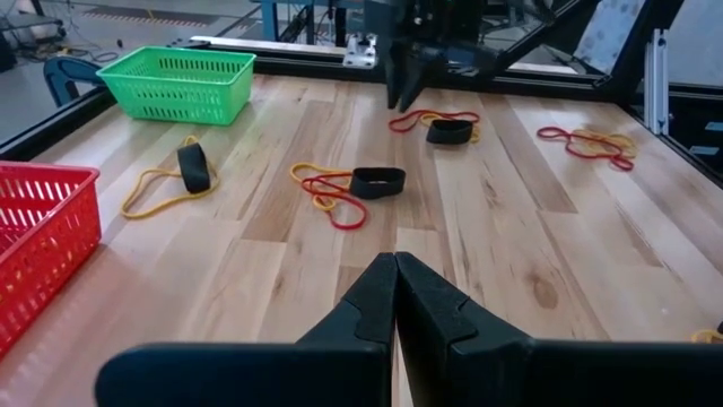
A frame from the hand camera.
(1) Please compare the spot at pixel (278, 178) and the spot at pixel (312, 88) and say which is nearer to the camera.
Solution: In the comparison between the spot at pixel (278, 178) and the spot at pixel (312, 88), the closer to the camera is the spot at pixel (278, 178).
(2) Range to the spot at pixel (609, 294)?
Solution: The spot at pixel (609, 294) sits 27.0 cm from the camera.
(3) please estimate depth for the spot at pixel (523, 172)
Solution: Measured from the camera, the spot at pixel (523, 172) is 40.1 cm away.
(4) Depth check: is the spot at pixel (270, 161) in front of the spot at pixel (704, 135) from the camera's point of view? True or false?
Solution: True.
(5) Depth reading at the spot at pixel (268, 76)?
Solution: From the lens, the spot at pixel (268, 76) is about 58.1 cm away.
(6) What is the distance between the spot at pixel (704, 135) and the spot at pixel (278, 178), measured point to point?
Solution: As the crow flies, the spot at pixel (704, 135) to the spot at pixel (278, 178) is 68.8 cm.
